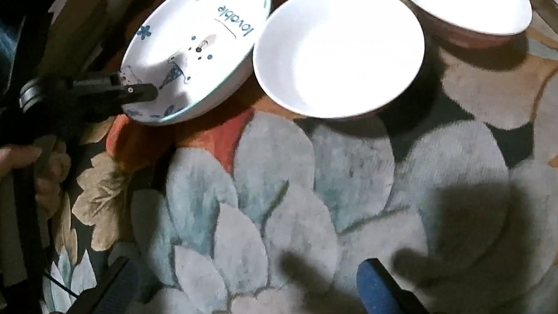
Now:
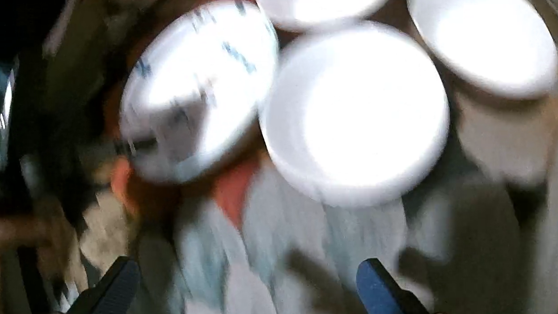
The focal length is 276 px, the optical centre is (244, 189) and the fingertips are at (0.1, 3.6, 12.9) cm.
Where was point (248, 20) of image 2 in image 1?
out of view
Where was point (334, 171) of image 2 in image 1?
[321, 106]
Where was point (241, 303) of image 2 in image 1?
[232, 250]
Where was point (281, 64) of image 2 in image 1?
[271, 15]
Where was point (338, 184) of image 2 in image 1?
[326, 117]
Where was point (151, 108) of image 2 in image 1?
[148, 68]
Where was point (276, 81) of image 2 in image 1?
[267, 28]
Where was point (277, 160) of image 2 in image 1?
[267, 91]
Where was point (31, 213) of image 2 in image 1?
[28, 143]
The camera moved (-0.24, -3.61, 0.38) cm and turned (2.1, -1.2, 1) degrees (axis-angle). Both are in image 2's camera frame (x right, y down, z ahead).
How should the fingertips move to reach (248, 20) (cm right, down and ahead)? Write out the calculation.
Same point in image 1: out of view, so can't triangulate
Estimated depth ≈ 23.6 cm
Right of the camera ≈ 0.4 cm
Down from the camera ≈ -16.6 cm
From the fingertips = (right, down, depth) - fingertips = (0.4, -16.6, 23.6) - (0.1, 3.6, 12.9) = (0.3, -20.2, 10.7) cm
Is that point where the fingertips would close? no
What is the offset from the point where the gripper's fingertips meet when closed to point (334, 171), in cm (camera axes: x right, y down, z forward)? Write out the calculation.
Same point in image 1: (321, 106)
Lens distortion: too large to triangulate
Estimated depth ≈ 16.8 cm
Right of the camera ≈ 5.7 cm
Down from the camera ≈ -1.1 cm
From the fingertips = (right, down, depth) - fingertips = (5.7, -1.1, 16.8) - (0.1, 3.6, 12.9) = (5.6, -4.7, 3.9) cm
Is that point where the fingertips would close? no
